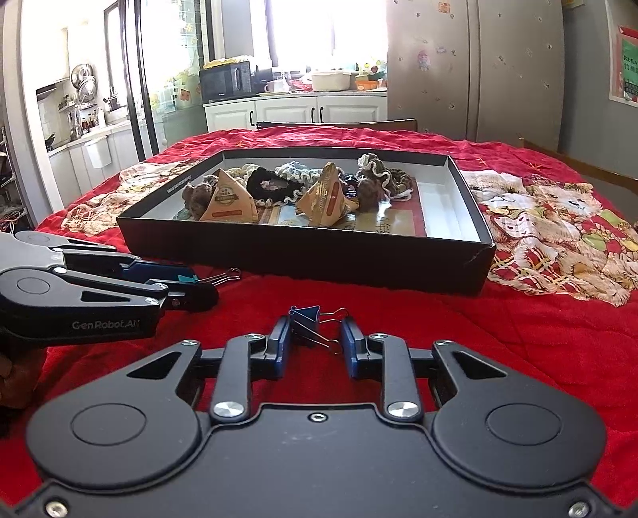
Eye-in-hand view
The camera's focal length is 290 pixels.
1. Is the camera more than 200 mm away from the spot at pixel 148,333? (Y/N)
N
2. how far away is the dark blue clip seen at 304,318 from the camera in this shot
139 mm
